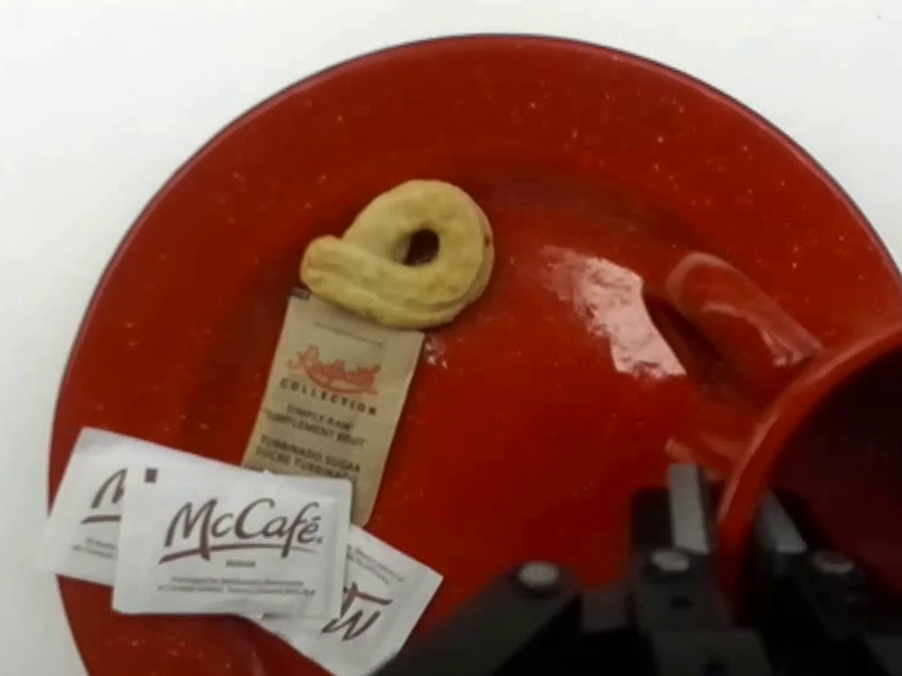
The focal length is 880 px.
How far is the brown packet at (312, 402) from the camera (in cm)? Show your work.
Actual span ≈ 4.1 cm
Opposite edges: (265, 388), (396, 428)
Apparent span = sqrt((396 - 265)^2 + (428 - 388)^2) = 137 px
Distance from the camera = focal length * actual span / apparent span = 880 * 4.1 / 137 = 26.3 cm
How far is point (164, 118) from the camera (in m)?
0.27
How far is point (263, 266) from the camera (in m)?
0.26
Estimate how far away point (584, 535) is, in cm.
27.3
